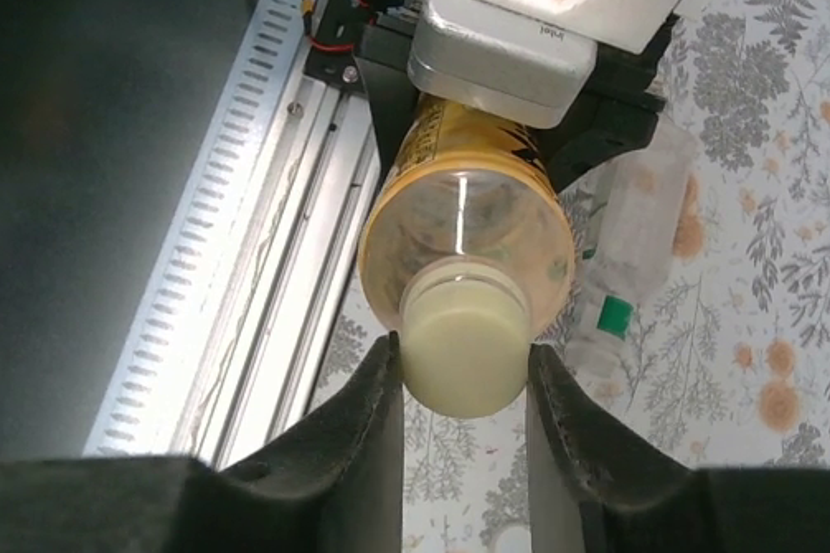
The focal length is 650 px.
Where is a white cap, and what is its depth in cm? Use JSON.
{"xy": [466, 316], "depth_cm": 14.1}
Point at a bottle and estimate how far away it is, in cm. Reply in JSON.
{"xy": [466, 250], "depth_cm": 17.2}
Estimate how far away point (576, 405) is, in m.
0.10
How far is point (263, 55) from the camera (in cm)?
49.9
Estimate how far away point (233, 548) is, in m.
0.04
